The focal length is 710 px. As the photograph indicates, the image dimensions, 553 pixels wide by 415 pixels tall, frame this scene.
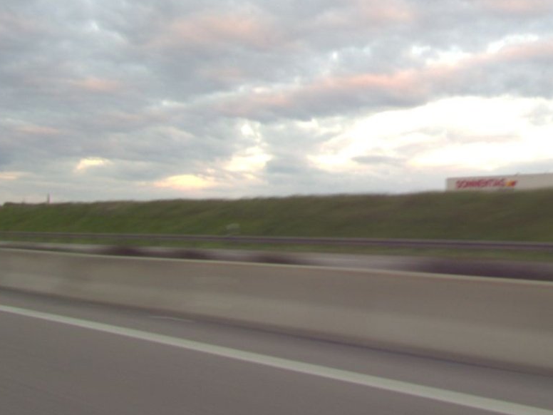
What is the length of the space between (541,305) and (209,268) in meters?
5.43

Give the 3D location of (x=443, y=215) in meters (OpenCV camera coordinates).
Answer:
(8.95, 0.44, 37.16)

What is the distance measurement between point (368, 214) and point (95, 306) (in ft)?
99.3

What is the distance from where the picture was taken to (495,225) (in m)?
34.2

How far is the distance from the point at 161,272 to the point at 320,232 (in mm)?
31642

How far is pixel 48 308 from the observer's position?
12597 mm

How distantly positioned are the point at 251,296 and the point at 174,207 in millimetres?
50657

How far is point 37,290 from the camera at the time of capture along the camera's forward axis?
582 inches

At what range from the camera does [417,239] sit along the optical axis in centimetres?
3667

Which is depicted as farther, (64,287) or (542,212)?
(542,212)

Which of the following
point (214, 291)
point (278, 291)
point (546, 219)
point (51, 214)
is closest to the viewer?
point (278, 291)

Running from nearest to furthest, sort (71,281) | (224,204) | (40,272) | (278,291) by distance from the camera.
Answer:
1. (278,291)
2. (71,281)
3. (40,272)
4. (224,204)

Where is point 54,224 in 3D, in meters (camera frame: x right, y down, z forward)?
(-20.40, 1.56, 70.92)

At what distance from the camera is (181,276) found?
11.3 meters

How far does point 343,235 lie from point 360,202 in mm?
4100

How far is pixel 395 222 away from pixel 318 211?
7.32 meters

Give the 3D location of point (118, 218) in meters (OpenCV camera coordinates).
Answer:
(-12.93, 0.91, 62.69)

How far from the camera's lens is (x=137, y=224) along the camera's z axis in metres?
59.8

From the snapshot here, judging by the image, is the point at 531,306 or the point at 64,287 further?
the point at 64,287

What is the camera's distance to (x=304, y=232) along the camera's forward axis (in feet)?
144

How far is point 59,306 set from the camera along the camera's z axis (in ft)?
42.0

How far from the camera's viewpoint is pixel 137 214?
204 feet

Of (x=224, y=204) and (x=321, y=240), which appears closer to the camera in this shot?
(x=321, y=240)
